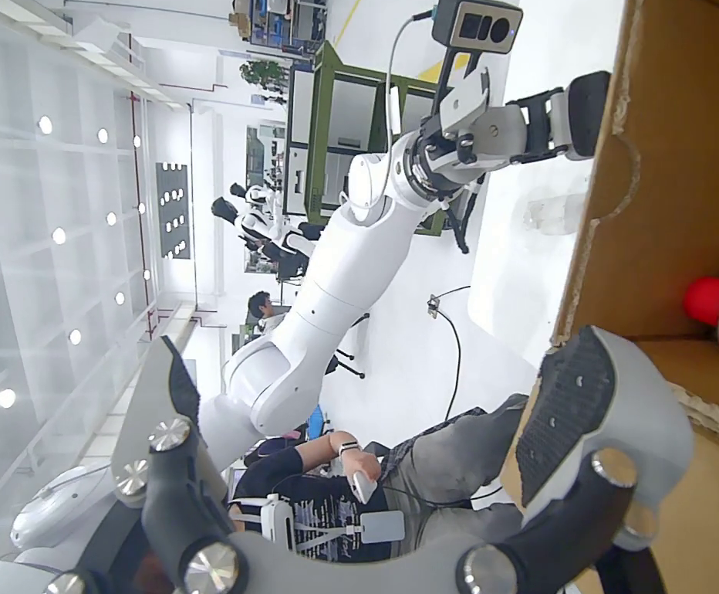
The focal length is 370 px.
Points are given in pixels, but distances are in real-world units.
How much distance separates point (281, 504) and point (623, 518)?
0.905m

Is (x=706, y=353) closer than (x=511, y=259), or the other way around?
(x=706, y=353)

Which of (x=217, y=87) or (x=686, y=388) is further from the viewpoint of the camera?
(x=217, y=87)

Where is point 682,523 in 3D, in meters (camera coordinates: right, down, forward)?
(0.148, 0.103, 0.148)

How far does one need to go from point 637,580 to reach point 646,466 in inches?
0.90

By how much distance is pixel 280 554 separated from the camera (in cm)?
5.8

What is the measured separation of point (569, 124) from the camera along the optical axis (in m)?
0.271

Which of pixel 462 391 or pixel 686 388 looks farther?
pixel 462 391

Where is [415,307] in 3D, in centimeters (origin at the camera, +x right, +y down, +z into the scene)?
(35.4, 7.8, 246.3)

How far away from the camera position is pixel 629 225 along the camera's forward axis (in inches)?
9.05

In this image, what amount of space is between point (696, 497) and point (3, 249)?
573.6 cm

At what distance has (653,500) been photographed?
0.065 meters

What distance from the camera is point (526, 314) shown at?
0.499 m

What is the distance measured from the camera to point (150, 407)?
91 mm

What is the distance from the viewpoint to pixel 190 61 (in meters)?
5.679

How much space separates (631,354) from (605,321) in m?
0.200

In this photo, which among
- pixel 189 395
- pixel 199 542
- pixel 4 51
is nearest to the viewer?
pixel 199 542

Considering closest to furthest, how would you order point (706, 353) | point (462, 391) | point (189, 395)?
point (189, 395) → point (706, 353) → point (462, 391)

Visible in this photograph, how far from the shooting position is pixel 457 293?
1.985m

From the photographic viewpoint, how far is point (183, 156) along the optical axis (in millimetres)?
6090

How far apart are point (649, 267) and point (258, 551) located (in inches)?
11.39

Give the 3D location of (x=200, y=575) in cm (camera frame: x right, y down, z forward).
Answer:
(-2.5, 4.3, 5.3)

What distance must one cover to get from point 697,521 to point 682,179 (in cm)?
20.5
